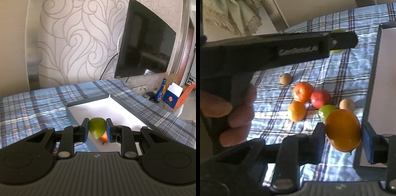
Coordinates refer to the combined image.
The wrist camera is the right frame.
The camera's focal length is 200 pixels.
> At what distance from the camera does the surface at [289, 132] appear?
33.2 cm
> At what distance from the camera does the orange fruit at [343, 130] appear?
12.5 cm
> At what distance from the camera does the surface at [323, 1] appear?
60.0 cm
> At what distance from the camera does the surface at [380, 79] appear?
29.5 cm
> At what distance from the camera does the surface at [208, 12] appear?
56.0 cm
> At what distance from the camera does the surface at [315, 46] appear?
14.3 cm
